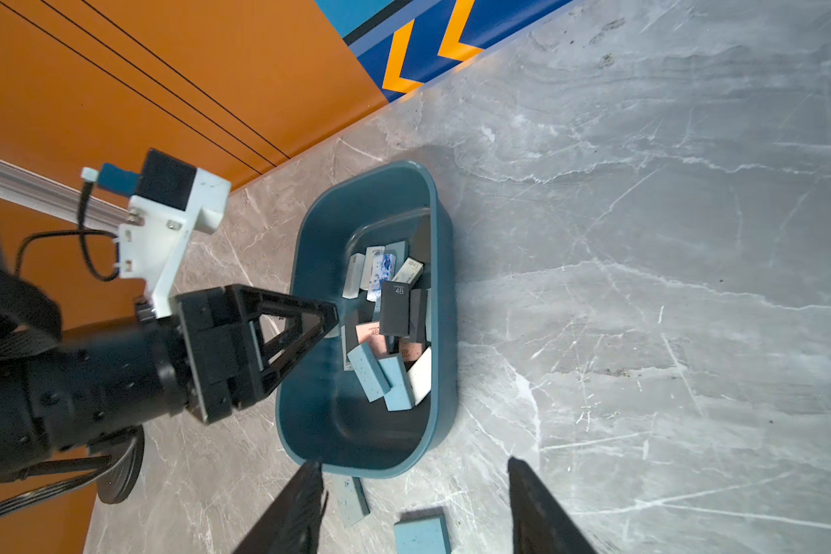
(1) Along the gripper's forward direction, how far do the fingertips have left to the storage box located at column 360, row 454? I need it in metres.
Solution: Approx. 0.130 m.
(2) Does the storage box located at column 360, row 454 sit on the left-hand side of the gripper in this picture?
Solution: Yes.
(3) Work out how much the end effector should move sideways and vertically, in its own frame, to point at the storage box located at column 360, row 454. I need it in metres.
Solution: 0.047 m left / 0.153 m down.
